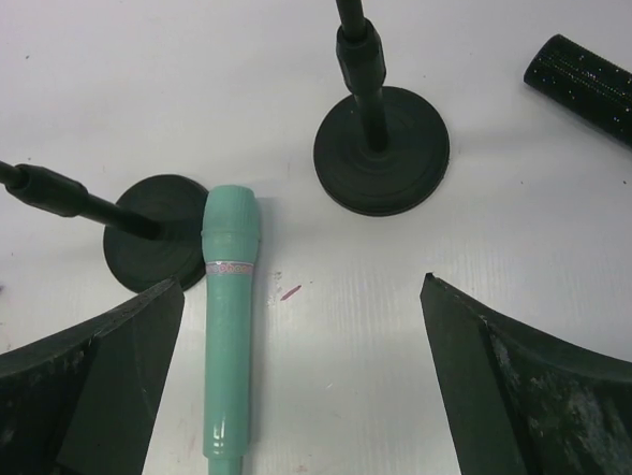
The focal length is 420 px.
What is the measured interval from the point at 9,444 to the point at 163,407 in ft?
0.997

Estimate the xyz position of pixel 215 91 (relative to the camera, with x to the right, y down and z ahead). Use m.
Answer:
(-0.096, -0.138, 0.399)

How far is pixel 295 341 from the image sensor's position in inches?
13.00

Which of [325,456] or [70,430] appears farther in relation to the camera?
[325,456]

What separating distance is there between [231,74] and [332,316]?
0.807 ft

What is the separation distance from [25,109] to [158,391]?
1.493ft

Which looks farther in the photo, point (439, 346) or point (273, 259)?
point (273, 259)

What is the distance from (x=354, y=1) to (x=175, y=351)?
11.52 inches

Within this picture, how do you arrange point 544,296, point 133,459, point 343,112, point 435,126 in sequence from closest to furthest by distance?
point 133,459 → point 544,296 → point 435,126 → point 343,112

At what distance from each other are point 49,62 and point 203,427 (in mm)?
415

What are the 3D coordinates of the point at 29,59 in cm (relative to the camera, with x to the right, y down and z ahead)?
(-31.9, -19.8, 46.4)

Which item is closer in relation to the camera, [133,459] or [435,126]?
[133,459]

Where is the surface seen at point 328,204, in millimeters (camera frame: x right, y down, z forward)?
(11, -27, 349)

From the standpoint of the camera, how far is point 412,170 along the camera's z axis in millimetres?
324

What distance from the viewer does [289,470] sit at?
1.019ft

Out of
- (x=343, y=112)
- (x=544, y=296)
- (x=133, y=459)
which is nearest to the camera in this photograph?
(x=133, y=459)

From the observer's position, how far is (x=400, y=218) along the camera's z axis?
333 mm

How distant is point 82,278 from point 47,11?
0.322m

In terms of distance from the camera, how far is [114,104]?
423mm

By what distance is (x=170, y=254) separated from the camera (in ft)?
1.161

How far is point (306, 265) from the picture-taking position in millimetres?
342

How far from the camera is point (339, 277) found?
0.334 meters

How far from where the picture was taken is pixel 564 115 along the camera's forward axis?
1.055 feet
